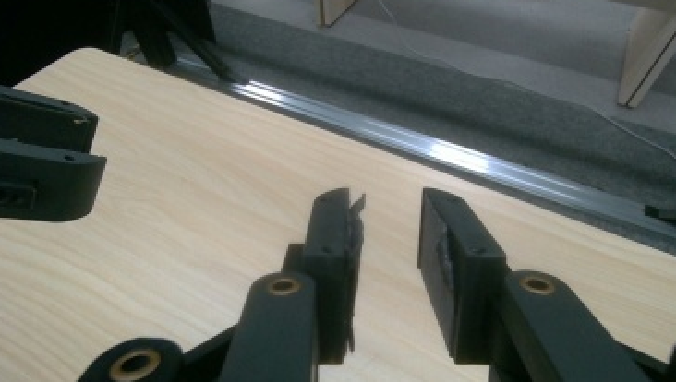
Input: How much is the distance from the spot at (374,377) to the spot at (567,159) (cm)? Answer in JSON.
Output: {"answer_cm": 115.2}
Input: Depth of the spot at (126,143) from the viewer (cm)? Answer in JSON.
Output: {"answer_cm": 42.2}
Input: Along the viewing direction, how far away is the spot at (374,377) (cm)? Answer in JSON.
Output: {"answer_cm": 27.3}
